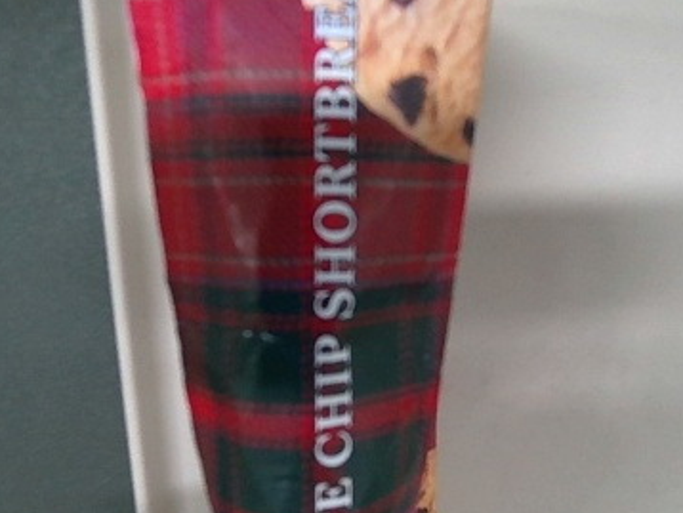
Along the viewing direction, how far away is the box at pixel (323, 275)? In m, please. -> 0.076m or so.
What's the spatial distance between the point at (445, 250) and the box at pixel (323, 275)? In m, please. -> Approximately 0.015m.
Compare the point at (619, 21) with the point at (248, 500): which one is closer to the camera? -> The nearer one is the point at (248, 500).
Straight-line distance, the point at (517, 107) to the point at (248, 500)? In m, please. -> Close to 0.137m.
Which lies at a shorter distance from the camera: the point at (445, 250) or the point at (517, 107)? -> The point at (445, 250), by the look of it.
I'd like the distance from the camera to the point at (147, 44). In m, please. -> It's about 0.075m away.
